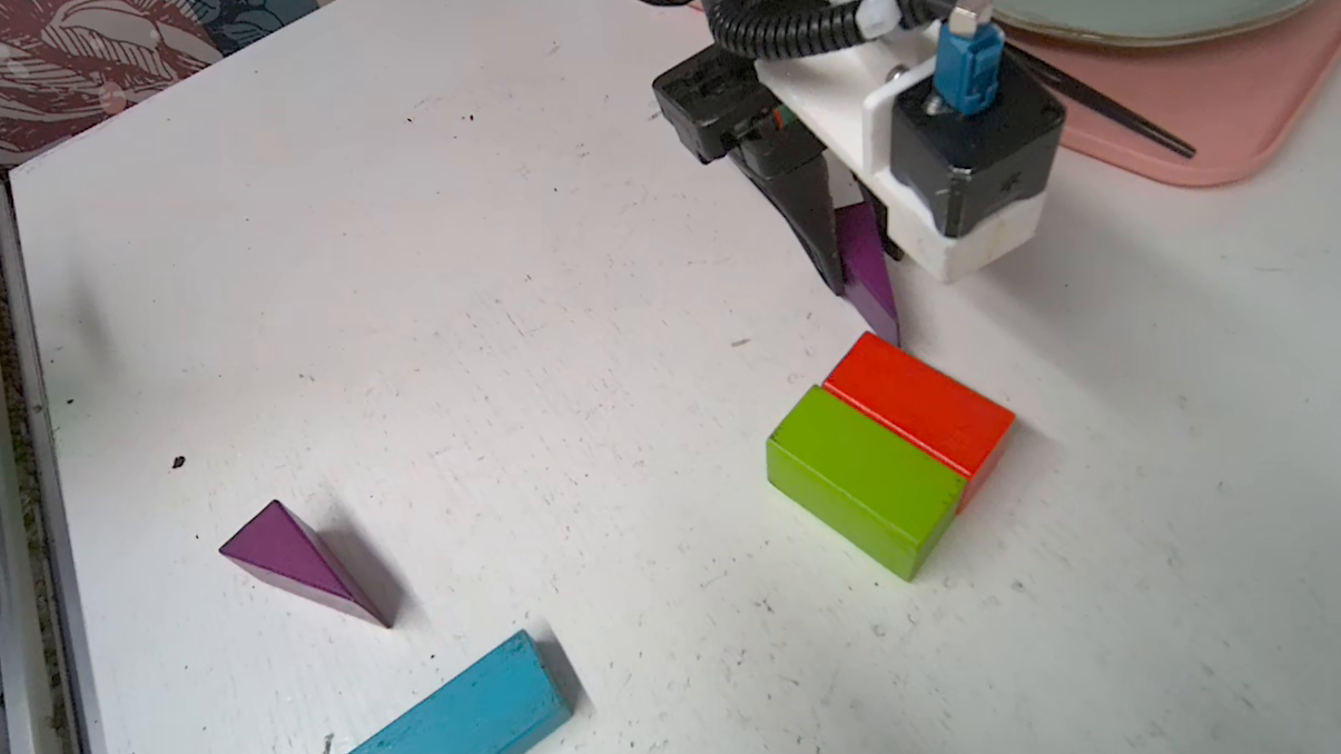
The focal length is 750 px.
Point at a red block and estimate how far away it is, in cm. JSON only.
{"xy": [883, 380], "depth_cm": 26.9}
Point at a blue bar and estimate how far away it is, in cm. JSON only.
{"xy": [496, 708], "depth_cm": 24.6}
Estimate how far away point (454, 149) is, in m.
0.431
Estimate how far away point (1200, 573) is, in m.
0.244
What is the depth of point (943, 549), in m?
0.263
